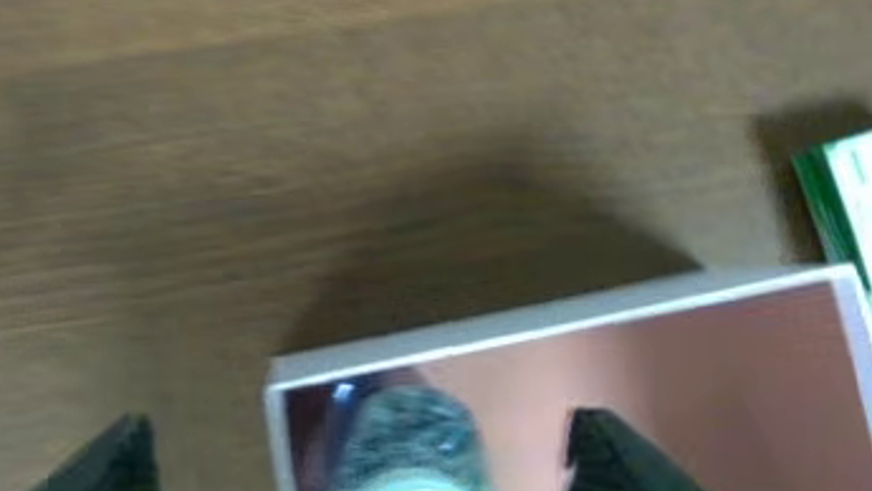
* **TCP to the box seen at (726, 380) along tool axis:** 200 millimeters.
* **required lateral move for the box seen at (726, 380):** Right.
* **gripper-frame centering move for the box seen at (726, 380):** Right 150 millimeters; down 162 millimeters.
